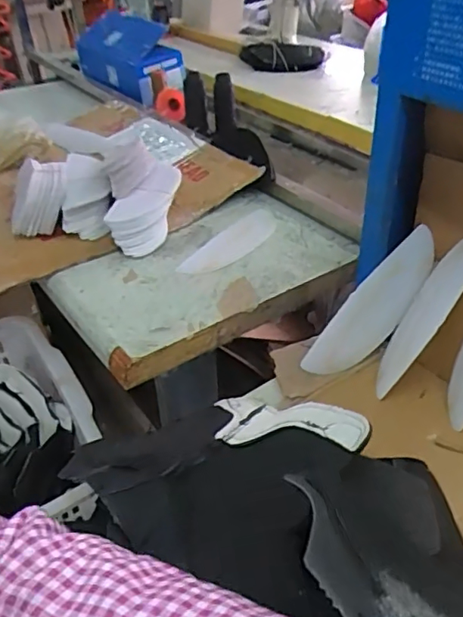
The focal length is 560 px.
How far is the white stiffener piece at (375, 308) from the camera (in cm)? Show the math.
Edges: (428, 228), (316, 374)
Actual size ~ 22.4 cm
Size in pixels = sqrt((428 - 316)**2 + (374 - 228)**2) = 184 px
Distance from the camera = focal length * actual size / size in pixels = 560 * 22.4 / 184 = 68.2 cm
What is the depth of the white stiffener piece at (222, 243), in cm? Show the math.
Edges: (180, 273), (271, 213)
Actual size ~ 16.5 cm
Size in pixels = sqrt((271 - 180)**2 + (273 - 213)**2) = 109 px
Distance from the camera = focal length * actual size / size in pixels = 560 * 16.5 / 109 = 84.8 cm
